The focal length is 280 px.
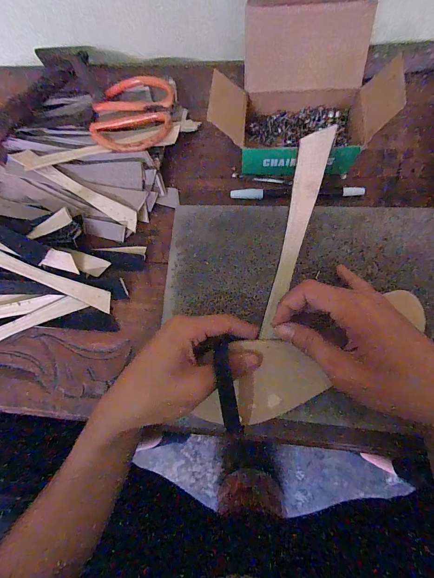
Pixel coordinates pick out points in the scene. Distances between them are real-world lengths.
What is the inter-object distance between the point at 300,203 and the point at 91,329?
25.2 centimetres

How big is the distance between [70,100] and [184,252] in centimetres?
26.9

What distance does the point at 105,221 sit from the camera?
32.0 centimetres

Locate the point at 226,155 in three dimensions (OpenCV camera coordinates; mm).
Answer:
(11, -161, 340)

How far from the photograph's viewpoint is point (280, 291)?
0.23m

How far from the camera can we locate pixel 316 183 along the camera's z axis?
0.19 m

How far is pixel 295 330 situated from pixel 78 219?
0.27 metres

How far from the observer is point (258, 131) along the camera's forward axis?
33.1 centimetres

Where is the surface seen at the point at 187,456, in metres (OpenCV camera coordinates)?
(-0.069, 0.390, 0.658)

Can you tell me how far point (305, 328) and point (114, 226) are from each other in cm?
23.4

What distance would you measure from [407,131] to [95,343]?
426 mm

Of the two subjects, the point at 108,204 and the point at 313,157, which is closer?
the point at 313,157

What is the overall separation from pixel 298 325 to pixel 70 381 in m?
0.25

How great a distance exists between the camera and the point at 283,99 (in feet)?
1.03

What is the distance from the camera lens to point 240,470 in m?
0.63

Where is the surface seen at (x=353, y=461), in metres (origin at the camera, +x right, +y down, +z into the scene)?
(0.298, 0.378, 0.618)

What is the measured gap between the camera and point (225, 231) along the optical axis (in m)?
0.31

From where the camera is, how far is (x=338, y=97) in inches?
11.90

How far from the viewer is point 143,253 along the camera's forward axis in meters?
0.32

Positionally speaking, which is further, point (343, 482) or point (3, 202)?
point (343, 482)

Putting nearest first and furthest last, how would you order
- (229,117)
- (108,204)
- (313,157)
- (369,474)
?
(313,157) < (229,117) < (108,204) < (369,474)

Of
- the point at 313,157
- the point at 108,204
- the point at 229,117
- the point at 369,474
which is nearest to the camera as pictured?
the point at 313,157

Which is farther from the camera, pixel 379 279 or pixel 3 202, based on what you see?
pixel 3 202
